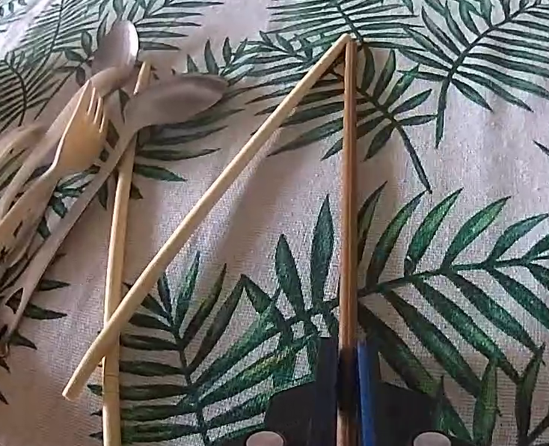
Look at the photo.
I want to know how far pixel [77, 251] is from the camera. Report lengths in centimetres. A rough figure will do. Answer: approx. 17 cm
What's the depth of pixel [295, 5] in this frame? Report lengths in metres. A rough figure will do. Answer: approx. 0.24 m
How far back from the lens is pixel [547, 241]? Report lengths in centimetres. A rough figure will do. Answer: approx. 14 cm
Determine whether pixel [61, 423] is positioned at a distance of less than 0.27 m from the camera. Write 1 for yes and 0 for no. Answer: 1
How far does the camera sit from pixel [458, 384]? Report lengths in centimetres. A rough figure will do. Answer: approx. 12 cm
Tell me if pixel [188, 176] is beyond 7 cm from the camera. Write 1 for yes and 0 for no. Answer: 1
